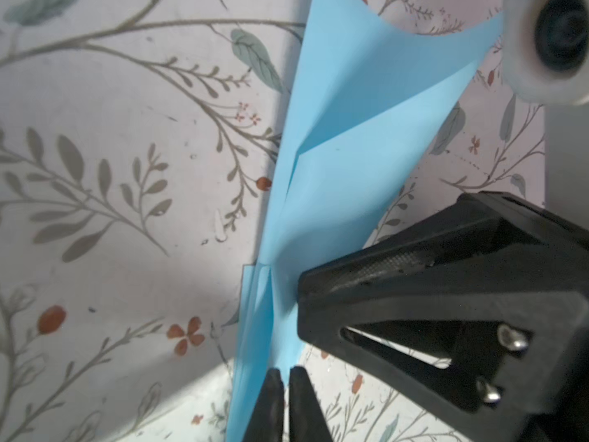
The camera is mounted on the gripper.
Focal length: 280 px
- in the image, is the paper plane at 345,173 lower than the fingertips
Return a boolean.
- False.
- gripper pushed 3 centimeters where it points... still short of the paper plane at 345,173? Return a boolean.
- True
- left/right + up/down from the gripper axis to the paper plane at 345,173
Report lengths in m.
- You'd move 0.024 meters right and 0.055 meters up.
